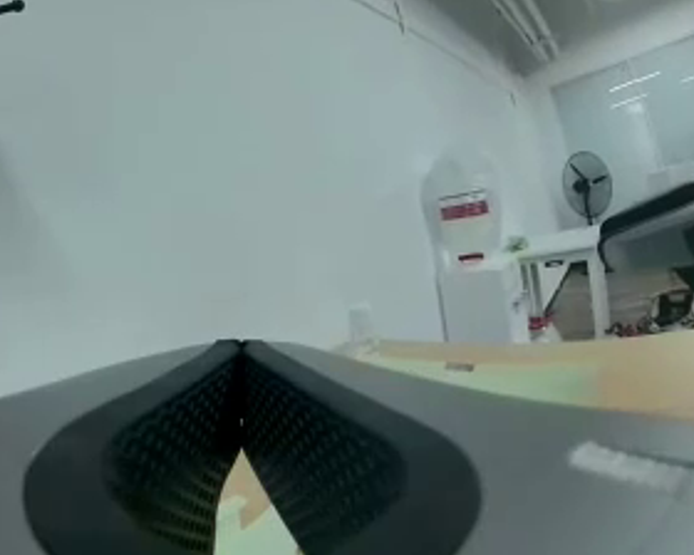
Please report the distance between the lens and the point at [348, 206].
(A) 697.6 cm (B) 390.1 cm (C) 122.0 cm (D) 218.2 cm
C
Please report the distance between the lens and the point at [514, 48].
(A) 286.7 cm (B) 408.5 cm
B
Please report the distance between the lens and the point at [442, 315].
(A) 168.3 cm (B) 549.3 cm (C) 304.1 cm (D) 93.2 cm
A
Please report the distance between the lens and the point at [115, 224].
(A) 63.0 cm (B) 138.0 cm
A
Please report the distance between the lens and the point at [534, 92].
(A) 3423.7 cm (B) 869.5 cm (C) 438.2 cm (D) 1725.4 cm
C
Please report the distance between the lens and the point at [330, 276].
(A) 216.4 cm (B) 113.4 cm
B
